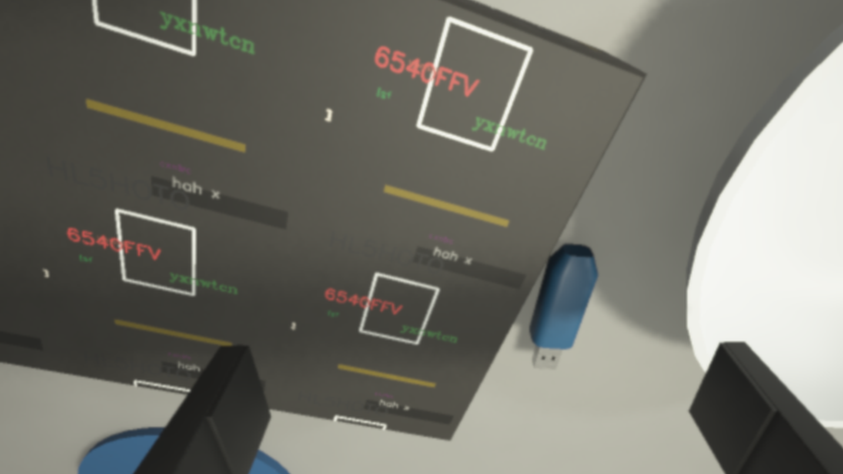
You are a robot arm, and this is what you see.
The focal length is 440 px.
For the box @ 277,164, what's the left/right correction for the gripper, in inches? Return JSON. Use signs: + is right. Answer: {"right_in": -1.7}
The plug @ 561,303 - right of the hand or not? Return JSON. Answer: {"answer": true}
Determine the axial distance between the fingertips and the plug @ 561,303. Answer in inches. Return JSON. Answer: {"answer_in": 1.4}
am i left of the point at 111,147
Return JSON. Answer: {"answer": false}
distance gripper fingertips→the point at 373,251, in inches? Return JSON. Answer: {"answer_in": 1.5}
